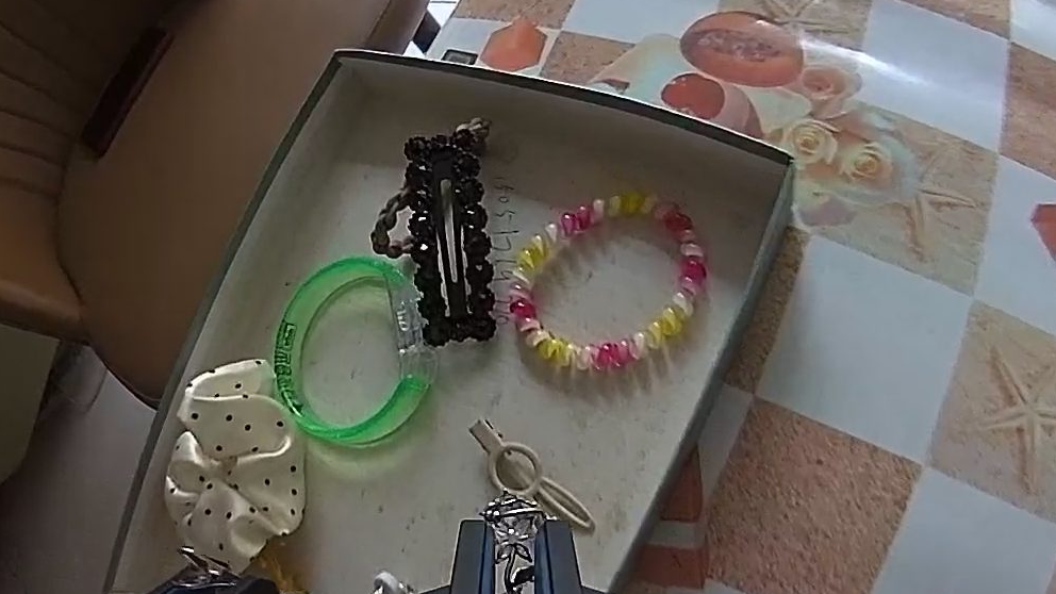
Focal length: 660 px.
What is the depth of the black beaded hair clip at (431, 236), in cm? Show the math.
True size: about 8.0 cm
Edges: (428, 136), (435, 345)
Apparent size = sqrt((435 - 428)^2 + (345 - 136)^2) = 209 px
Distance = focal length * true size / apparent size = 660 * 8.0 / 209 = 25.3 cm
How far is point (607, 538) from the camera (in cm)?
22.3
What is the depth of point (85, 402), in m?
1.197
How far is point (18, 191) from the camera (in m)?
0.598
